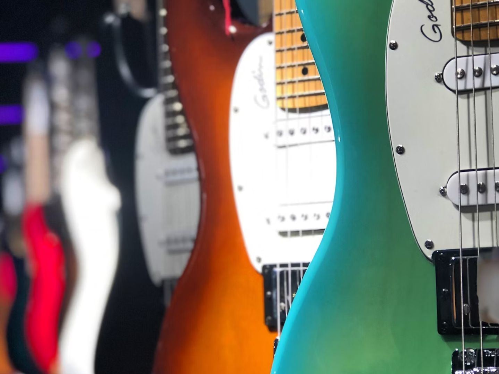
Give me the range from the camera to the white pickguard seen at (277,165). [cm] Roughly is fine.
71

